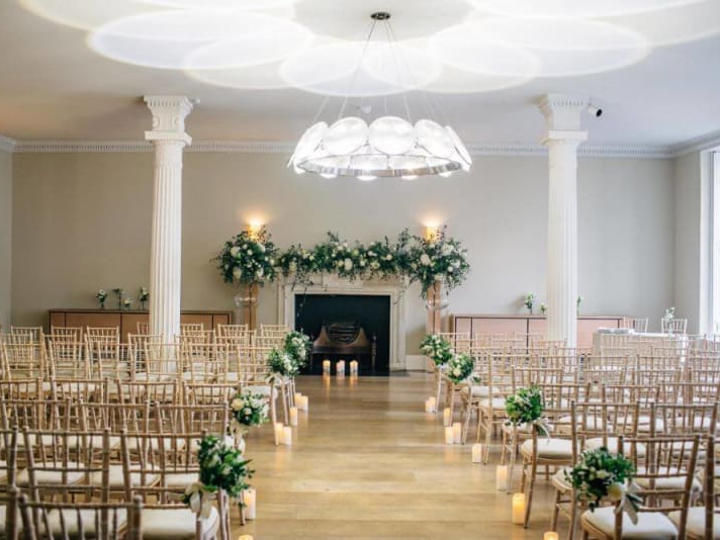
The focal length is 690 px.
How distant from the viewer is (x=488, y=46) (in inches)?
301

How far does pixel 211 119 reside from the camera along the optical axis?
1170cm

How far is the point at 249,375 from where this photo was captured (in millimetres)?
8162

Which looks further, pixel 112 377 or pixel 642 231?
pixel 642 231

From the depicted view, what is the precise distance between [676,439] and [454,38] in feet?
16.6

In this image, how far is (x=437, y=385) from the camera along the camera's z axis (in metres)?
9.93

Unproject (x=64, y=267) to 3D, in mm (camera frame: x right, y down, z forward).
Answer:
(-6070, -52, 14105)

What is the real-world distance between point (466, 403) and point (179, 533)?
5861 mm

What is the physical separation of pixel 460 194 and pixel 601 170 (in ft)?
9.52

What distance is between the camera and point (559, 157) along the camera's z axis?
9.82m

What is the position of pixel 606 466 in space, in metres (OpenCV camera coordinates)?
(1.28, 1.03, 3.65)

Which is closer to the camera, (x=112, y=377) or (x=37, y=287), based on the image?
(x=112, y=377)

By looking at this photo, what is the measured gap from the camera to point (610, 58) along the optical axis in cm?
804

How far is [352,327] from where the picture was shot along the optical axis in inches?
555

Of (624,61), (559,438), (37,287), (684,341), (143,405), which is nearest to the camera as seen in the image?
(143,405)

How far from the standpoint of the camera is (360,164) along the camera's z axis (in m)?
8.10

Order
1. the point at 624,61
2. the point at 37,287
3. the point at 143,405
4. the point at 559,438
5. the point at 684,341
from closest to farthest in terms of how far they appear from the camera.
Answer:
the point at 143,405 → the point at 559,438 → the point at 624,61 → the point at 684,341 → the point at 37,287

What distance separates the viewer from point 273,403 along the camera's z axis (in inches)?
305

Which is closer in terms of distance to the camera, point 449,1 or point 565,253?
point 449,1

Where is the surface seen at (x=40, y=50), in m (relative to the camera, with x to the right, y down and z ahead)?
(-3.61, -2.49, 7.78)

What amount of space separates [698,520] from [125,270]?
12.3 m

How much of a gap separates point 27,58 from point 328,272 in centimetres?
707

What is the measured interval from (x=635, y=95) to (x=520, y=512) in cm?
684
